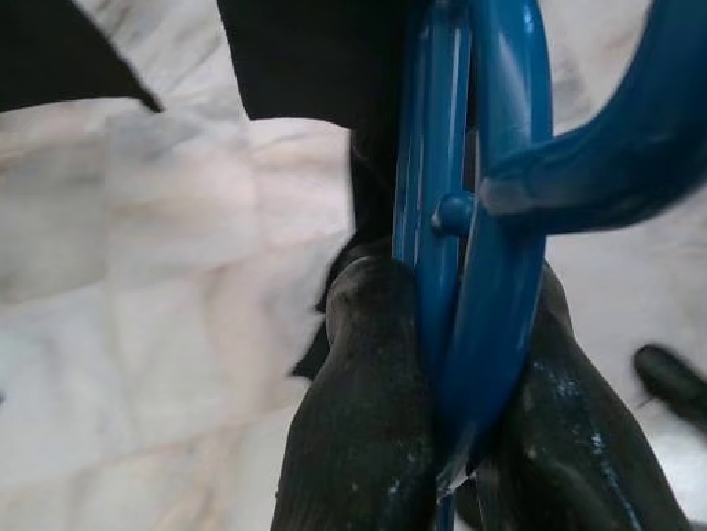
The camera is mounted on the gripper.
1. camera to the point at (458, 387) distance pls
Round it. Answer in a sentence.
From the lens, the point at (458, 387) is about 0.06 m away.
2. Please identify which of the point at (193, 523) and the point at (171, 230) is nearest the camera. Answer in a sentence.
Of the point at (193, 523) and the point at (171, 230), the shallower in depth is the point at (193, 523).
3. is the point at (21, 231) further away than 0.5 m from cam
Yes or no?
Yes
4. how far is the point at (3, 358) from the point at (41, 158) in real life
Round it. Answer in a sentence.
The point at (41, 158) and the point at (3, 358) are 0.36 m apart.
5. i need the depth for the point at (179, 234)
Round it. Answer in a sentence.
The camera is separated from the point at (179, 234) by 0.92 m.
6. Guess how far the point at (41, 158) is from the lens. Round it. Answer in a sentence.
The point at (41, 158) has a depth from the camera of 1.00 m.
